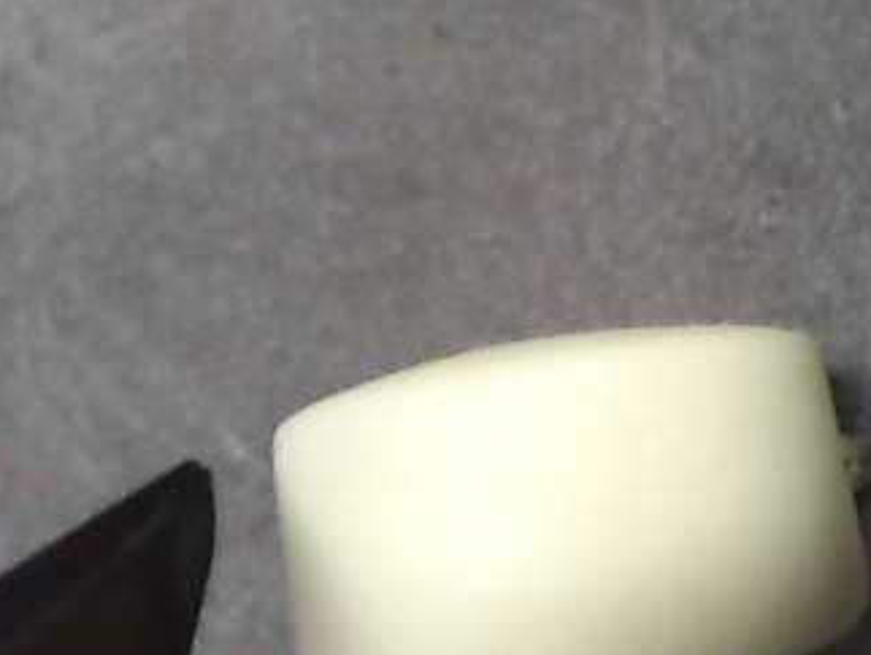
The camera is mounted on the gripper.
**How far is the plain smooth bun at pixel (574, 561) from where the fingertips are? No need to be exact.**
Roughly 1 centimetre.

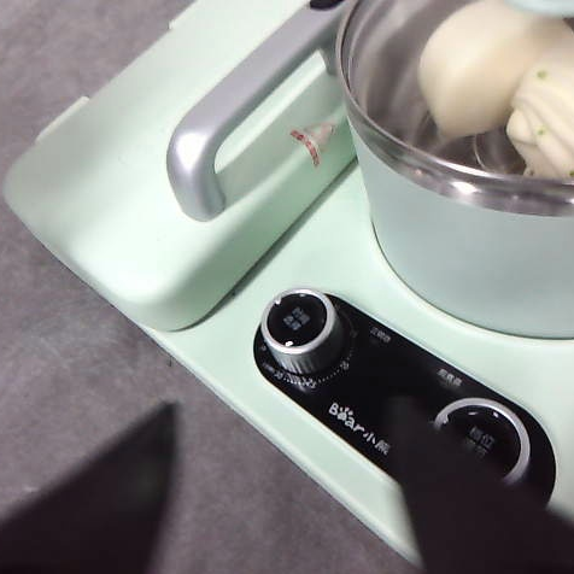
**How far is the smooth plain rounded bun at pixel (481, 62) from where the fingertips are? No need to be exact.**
Roughly 17 centimetres.

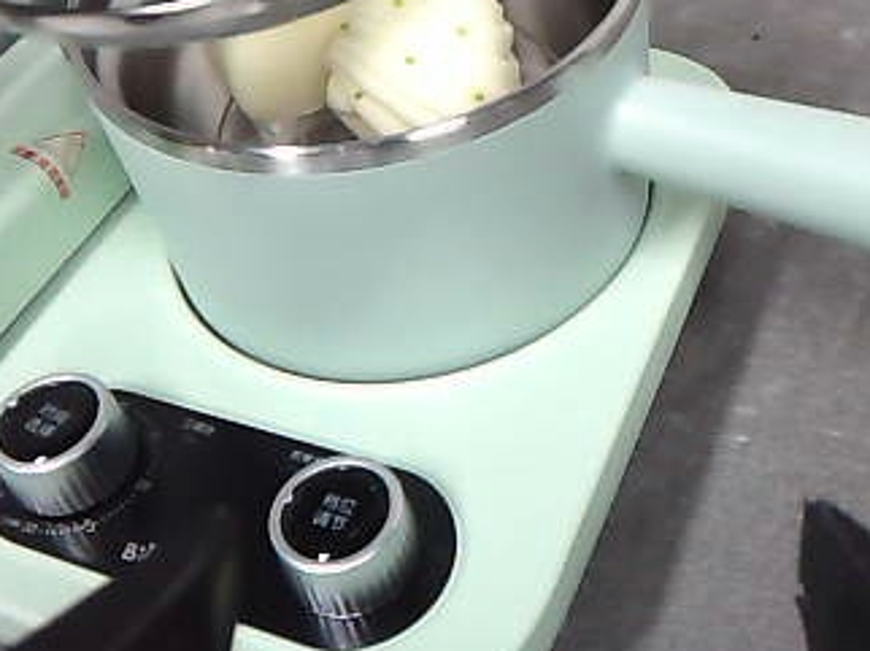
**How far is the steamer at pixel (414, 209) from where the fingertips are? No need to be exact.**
Roughly 18 centimetres.

